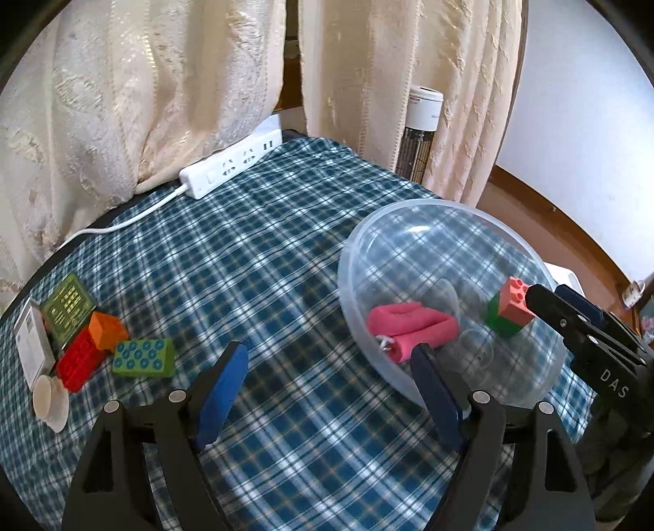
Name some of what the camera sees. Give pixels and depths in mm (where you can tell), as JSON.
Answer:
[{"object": "pink roll", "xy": [413, 327], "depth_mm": 154}, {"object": "clear bowl", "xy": [409, 217]}, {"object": "checked bench", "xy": [254, 262], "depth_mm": 236}, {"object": "pink-on-green brick", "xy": [511, 313], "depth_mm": 168}, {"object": "cup", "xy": [49, 402]}, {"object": "box", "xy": [68, 306]}]

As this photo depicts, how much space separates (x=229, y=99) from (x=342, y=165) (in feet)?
0.646

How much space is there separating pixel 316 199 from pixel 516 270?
260 mm

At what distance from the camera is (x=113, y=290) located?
0.210 metres

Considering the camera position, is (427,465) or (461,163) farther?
(461,163)

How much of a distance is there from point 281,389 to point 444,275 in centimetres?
18.1

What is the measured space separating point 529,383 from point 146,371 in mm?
321

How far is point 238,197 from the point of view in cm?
30.9

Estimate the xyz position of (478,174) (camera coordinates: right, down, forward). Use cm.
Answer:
(81.8, -55.5, 110.5)

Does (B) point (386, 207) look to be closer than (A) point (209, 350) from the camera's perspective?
No

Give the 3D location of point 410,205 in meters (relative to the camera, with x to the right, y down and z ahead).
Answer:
(0.086, -0.075, 0.246)

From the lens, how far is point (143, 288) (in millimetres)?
213

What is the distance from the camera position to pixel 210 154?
0.298 meters

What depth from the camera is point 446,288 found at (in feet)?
0.715

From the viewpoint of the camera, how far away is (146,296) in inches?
8.17

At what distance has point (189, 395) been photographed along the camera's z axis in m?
0.071

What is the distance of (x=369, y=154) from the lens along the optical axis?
0.499 metres

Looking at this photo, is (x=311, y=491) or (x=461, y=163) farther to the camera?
(x=461, y=163)
